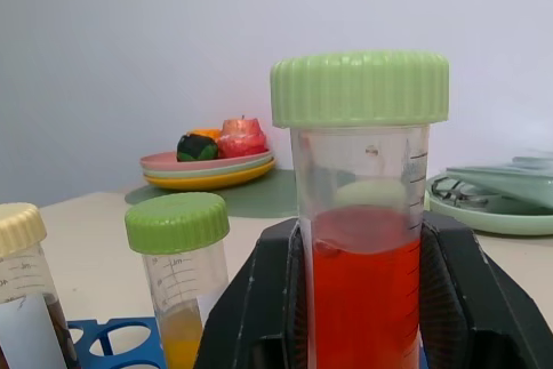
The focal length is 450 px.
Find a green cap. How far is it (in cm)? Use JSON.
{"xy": [362, 87], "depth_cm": 6.8}
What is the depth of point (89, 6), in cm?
81.1
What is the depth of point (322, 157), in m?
0.078
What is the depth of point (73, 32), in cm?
84.6
